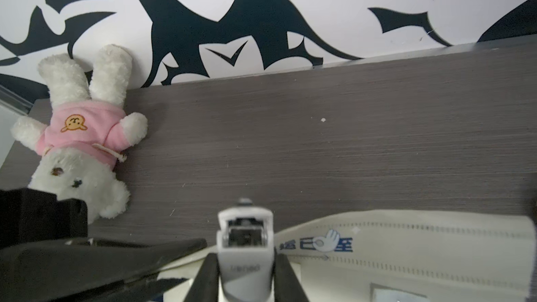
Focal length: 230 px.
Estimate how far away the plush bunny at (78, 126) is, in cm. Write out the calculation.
Real size ≈ 30.9 cm
Endpoints: (61, 55), (101, 216)
Size in pixels = sqrt((101 - 61)^2 + (216 - 55)^2) = 166 px
Distance = focal length * real size / size in pixels = 230 * 30.9 / 166 = 42.8 cm
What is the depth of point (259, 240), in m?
0.090
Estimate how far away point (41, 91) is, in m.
0.578
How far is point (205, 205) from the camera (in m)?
0.372
